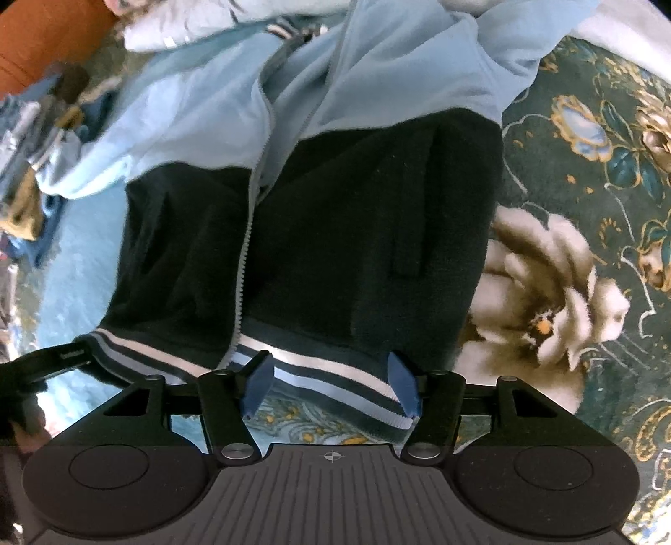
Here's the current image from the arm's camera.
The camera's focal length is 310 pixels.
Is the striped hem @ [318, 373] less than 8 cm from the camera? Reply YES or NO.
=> NO
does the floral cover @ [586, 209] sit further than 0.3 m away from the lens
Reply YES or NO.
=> NO
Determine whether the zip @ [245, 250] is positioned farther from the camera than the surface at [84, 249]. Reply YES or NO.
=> NO
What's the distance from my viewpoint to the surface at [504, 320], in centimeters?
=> The distance between the lens and the surface at [504, 320] is 18.9 cm.
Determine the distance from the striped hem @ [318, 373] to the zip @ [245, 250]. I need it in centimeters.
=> Going straight from the striped hem @ [318, 373] to the zip @ [245, 250] covers 10.0 cm.
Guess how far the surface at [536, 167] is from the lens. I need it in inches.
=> From the viewpoint of this photo, the surface at [536, 167] is 8.0 in away.
